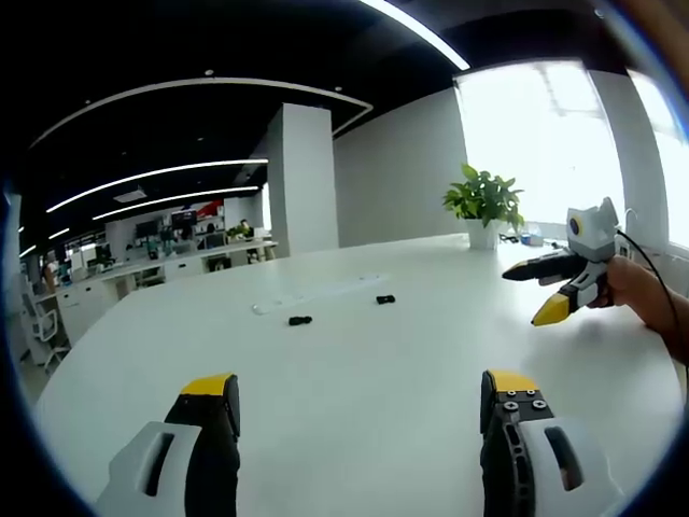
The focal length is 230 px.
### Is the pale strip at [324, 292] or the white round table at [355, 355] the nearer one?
white round table

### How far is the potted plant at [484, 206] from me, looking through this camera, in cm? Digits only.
74.9

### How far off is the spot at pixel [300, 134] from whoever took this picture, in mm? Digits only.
2378

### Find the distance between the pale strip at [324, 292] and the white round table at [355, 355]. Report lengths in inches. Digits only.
9.2

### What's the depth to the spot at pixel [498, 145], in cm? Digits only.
173.6

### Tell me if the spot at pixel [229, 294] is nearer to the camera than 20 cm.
No.

